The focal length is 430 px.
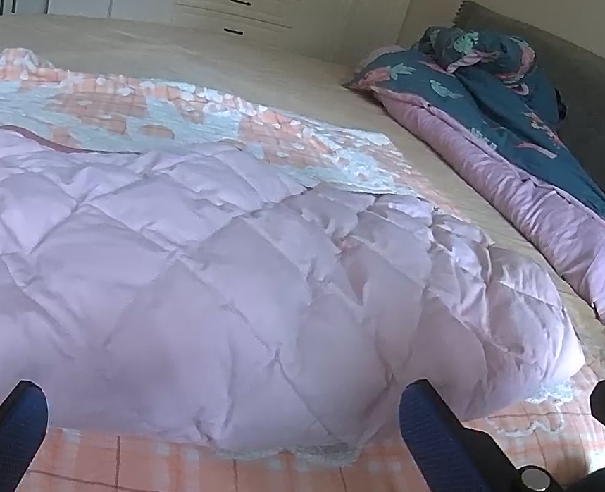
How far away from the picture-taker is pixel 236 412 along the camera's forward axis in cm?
21.2

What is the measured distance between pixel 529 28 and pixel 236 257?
7.301 feet

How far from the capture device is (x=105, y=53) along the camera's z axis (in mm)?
965

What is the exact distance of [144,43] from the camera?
1.176 metres

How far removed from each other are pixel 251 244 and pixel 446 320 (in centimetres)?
15.1

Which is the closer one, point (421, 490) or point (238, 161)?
point (421, 490)

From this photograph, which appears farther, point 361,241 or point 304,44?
point 304,44

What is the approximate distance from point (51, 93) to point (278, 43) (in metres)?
2.332

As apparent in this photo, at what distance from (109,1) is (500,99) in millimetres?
2227

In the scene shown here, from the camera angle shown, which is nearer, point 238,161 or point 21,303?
point 21,303

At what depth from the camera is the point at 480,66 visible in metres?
1.352

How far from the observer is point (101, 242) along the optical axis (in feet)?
0.707

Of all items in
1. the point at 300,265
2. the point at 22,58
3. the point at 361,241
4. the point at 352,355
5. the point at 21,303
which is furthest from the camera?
the point at 22,58

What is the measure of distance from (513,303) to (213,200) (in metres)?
0.258

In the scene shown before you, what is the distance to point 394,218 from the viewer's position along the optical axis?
0.409m

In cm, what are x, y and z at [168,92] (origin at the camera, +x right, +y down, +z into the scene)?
(-24.4, -29.5, 76.1)

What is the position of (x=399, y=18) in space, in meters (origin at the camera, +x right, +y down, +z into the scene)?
(0.769, -1.636, 2.808)

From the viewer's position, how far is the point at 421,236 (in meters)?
0.395

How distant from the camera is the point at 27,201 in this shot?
221 mm

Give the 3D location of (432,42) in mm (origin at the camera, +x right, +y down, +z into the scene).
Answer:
(540, -794, 1535)

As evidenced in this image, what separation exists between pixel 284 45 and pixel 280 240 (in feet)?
9.080

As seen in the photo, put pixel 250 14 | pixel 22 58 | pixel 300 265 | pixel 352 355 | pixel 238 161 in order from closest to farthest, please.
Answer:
pixel 352 355 → pixel 300 265 → pixel 238 161 → pixel 22 58 → pixel 250 14

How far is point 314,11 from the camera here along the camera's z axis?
8.578 ft
